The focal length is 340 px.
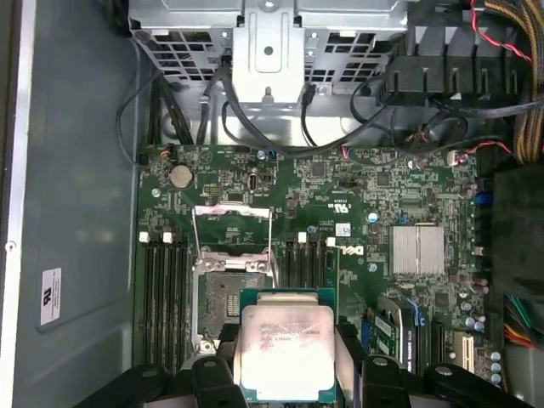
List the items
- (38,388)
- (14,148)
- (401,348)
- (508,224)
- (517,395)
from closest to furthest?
(14,148), (38,388), (401,348), (508,224), (517,395)

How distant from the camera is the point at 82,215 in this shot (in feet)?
0.72

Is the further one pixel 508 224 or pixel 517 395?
pixel 517 395

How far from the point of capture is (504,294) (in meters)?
0.27

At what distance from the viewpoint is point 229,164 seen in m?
0.31

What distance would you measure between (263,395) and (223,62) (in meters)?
0.22

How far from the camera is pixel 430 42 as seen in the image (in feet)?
0.75

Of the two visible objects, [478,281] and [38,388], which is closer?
[38,388]

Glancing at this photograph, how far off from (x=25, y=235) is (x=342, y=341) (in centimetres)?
15.8

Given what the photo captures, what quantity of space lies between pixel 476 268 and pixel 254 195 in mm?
207

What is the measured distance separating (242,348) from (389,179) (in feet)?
0.69

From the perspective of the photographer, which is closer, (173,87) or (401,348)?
(401,348)

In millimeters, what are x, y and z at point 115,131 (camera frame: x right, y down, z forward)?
(-122, -60, 265)

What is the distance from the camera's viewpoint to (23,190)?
0.16 metres

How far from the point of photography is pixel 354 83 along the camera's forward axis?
1.034ft

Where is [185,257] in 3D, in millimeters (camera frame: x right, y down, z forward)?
(-74, 43, 297)

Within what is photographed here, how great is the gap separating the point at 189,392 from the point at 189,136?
257mm

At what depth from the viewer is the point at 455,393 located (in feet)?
0.31

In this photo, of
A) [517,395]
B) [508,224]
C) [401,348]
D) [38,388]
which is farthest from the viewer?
[517,395]

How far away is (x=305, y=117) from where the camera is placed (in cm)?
32.0

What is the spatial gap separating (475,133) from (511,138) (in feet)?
0.12

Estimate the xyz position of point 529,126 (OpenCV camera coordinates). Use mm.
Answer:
(187, -59, 241)

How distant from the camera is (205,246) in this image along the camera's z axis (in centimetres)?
30.2
